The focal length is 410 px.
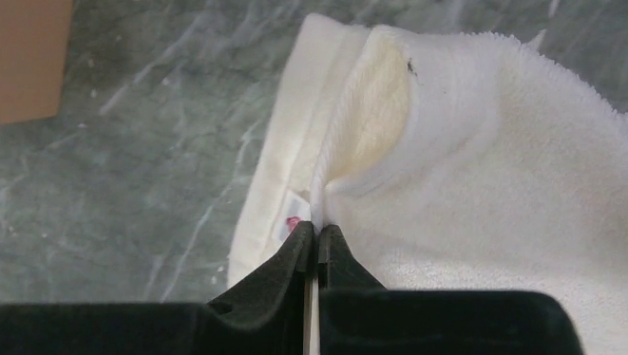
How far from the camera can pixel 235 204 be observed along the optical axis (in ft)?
0.71

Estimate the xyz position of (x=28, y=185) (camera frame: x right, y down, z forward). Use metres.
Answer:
(-0.174, 0.005, 0.259)

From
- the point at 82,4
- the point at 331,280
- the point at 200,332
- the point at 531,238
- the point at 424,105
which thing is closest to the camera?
the point at 200,332

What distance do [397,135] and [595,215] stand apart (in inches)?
3.22

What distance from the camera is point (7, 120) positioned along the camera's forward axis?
209 mm

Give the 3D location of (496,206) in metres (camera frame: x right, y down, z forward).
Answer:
(0.071, 0.011, 0.157)

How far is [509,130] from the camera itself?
5.77 inches

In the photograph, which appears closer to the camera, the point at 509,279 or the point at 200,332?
the point at 200,332

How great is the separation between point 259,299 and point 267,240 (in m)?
0.13

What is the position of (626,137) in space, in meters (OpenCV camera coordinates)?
(0.110, -0.014, 0.138)

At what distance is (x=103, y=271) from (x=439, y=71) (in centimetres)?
23.2

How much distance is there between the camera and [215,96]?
203mm

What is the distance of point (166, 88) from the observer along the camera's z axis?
0.21 meters

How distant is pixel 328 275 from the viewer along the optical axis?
0.09m

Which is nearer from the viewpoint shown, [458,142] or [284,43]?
[458,142]

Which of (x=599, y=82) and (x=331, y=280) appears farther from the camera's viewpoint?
(x=599, y=82)

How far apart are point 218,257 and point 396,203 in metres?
0.11

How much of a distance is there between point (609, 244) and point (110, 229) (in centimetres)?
25.2

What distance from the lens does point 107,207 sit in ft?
0.80

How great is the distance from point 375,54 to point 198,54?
98mm

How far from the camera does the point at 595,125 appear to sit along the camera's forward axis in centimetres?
13.7

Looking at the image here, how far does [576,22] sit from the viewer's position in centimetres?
14.8

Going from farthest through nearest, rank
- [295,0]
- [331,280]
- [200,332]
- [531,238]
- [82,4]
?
[82,4] > [295,0] > [531,238] > [331,280] > [200,332]
